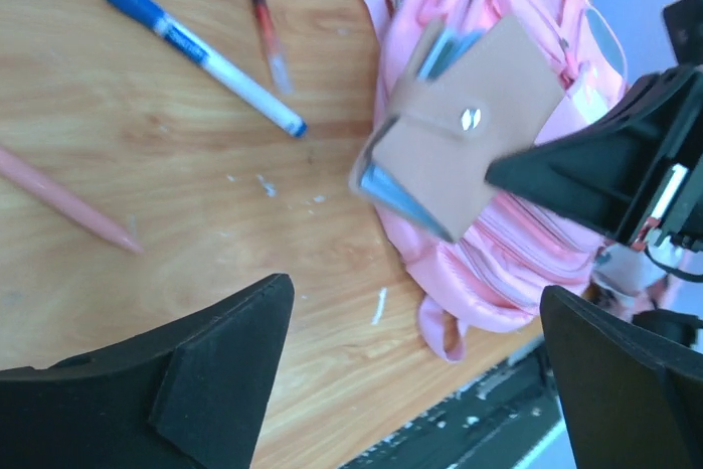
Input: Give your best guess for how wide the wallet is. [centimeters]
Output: About 7.6 centimetres.
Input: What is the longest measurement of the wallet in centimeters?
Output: About 11.6 centimetres.
